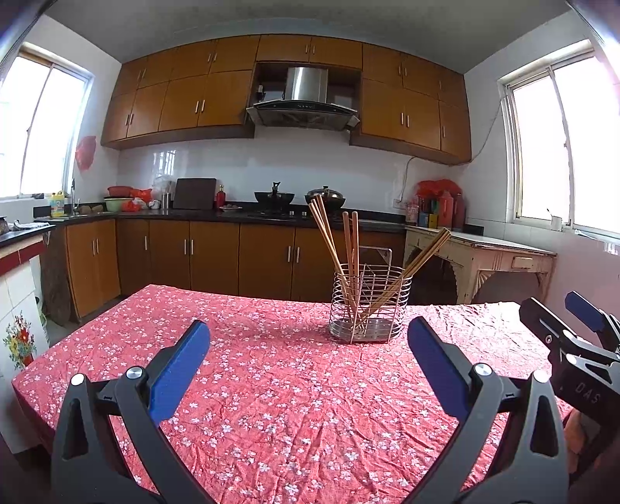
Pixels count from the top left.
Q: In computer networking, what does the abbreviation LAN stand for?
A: Local area network
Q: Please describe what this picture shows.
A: The picture shows a kitchen with brown cabinets and a range hood, seen across a table with a floral cloth and a wire basket of chopsticks, with gripper jaws in the foreground.
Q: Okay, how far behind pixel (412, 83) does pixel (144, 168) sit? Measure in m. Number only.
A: 0.39
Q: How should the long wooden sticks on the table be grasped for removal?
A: They should be gripped gently near their upper ends and lifted out along their length, so that the container does not tip.
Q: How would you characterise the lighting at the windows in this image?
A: The windows are overexposed by bright daylight and appear almost entirely white.
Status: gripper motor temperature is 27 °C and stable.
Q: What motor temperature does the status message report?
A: The reported motor temperature is 27 °C.
